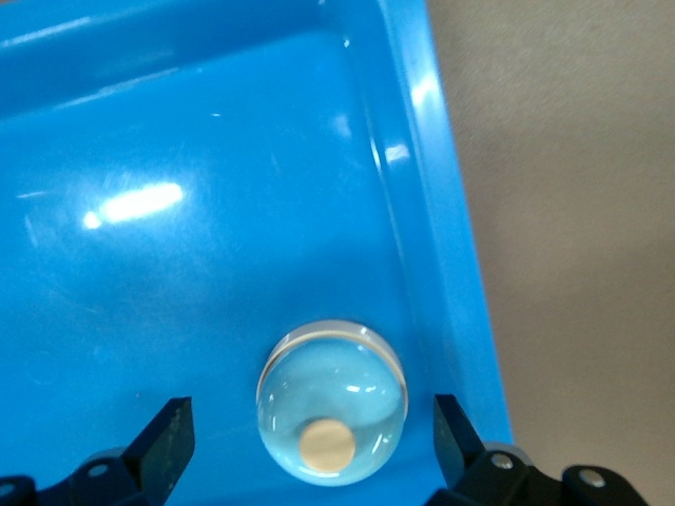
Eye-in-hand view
- Between the point at (167,124) and the point at (102,352), how far is it?
[A] 11 cm
[B] 21 cm
[C] 8 cm
[D] 15 cm
- A
- Estimate how far from the lens the point at (333,208) is.
[A] 8 cm
[B] 37 cm
[C] 17 cm
[D] 81 cm
- C
- Quick one: depth of the point at (167,124)?
[A] 17 cm
[B] 11 cm
- A
- Find the distance between the point at (494,471) and the point at (259,121).
[A] 9 cm
[B] 6 cm
[C] 14 cm
[D] 4 cm
- C
